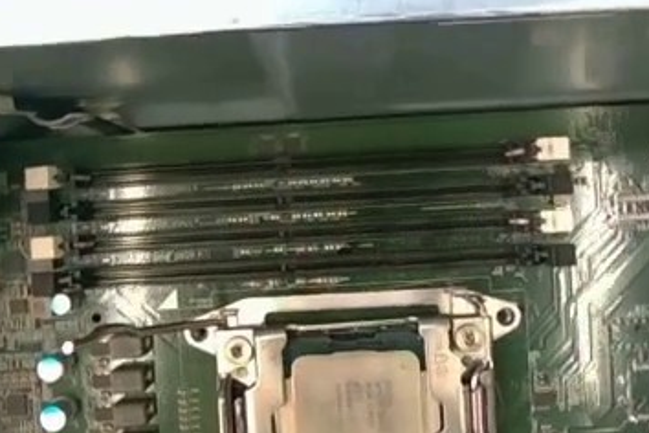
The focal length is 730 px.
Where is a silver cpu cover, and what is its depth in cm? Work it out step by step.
Position in the image: (349, 373)
Edge pixels: (221, 420), (496, 406)
Size in pixels = √((496 − 221)² + (420 − 406)²) = 275 px
Real size ≈ 8.3 cm
Distance = focal length × real size / size in pixels = 730 × 8.3 / 275 = 22.0 cm
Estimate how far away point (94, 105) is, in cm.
19.9
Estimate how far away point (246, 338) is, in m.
0.219
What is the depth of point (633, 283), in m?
0.222
